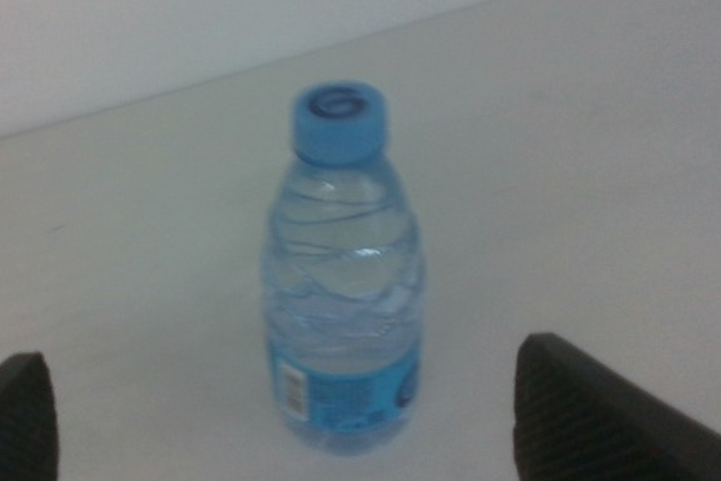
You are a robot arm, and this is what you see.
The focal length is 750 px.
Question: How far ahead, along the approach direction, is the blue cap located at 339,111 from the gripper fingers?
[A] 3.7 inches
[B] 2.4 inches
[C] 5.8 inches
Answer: C

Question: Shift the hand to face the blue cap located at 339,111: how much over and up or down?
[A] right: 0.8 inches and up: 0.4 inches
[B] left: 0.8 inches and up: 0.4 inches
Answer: A

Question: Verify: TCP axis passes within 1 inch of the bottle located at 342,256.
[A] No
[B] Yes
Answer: A

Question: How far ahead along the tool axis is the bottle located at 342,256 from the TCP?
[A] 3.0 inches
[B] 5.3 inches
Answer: B

